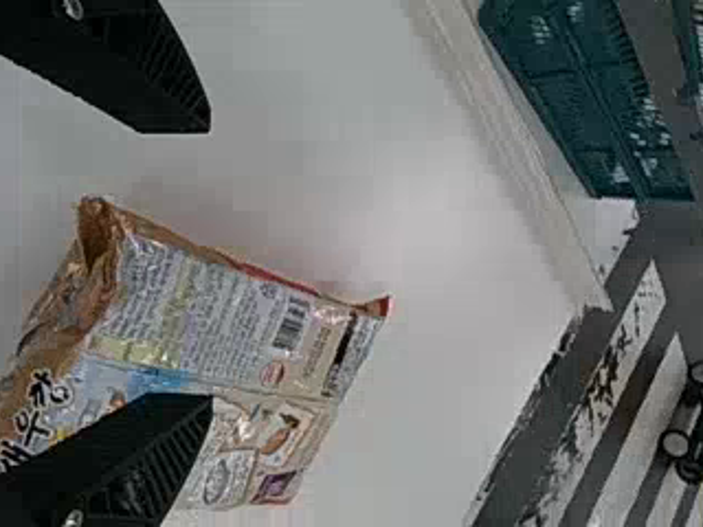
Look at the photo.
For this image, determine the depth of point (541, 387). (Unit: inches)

78.8 inches.

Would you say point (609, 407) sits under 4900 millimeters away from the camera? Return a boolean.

True

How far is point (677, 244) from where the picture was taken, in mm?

2662 millimeters.

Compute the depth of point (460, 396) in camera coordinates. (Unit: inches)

19.3 inches.

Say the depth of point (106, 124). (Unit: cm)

27.0 centimeters.

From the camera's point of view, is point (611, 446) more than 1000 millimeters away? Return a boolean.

True

